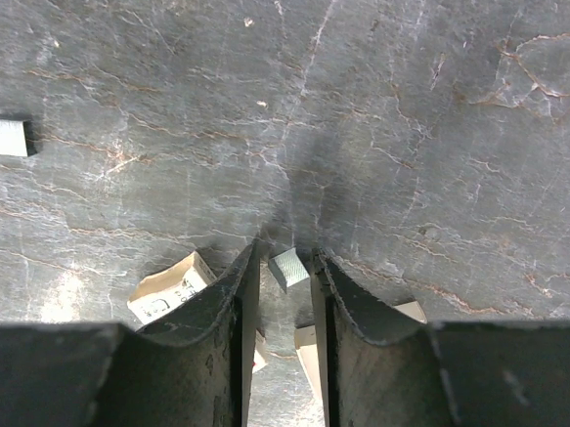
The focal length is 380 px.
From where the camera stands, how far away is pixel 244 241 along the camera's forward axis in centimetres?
15.2

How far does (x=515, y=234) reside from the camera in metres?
0.15

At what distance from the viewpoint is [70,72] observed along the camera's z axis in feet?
0.42

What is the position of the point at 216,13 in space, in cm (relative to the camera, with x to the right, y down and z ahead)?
(-2.2, -6.5, 12.2)

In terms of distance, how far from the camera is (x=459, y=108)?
0.13 m

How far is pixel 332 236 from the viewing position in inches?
5.96

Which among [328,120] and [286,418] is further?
[286,418]

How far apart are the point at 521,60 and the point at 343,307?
0.11 metres

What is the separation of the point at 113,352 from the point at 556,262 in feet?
0.58

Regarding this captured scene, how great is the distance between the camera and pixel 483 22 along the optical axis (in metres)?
0.12

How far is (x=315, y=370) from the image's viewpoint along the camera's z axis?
0.16m

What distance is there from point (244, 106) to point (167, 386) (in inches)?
4.07

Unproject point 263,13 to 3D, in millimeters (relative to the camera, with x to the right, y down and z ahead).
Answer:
(-7, -65, 122)

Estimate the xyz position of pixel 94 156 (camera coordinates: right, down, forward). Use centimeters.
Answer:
(-6.9, -2.1, 13.9)

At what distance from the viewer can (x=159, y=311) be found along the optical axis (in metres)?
0.14

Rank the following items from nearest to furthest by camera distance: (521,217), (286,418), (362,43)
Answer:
1. (362,43)
2. (521,217)
3. (286,418)

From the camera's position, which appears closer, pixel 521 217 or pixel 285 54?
pixel 285 54

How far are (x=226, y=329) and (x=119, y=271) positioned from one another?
0.319 feet

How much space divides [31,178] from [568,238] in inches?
8.29

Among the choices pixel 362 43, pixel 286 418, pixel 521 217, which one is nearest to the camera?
pixel 362 43

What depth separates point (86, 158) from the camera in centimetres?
13.9

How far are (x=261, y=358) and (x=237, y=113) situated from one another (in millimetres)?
95
